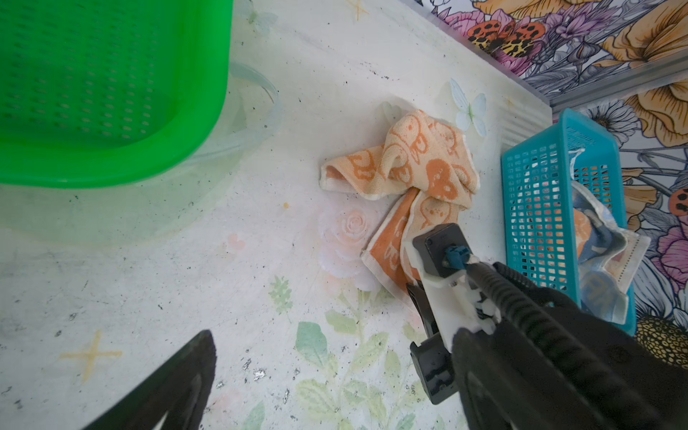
If you pull the green basket at <113, 72> toward the centre of the photo, on which side of it are you, left or right?
Answer:
right
Would the green basket at <113, 72> appear on the left or right if this photo were shown mirrored?
Answer:
right
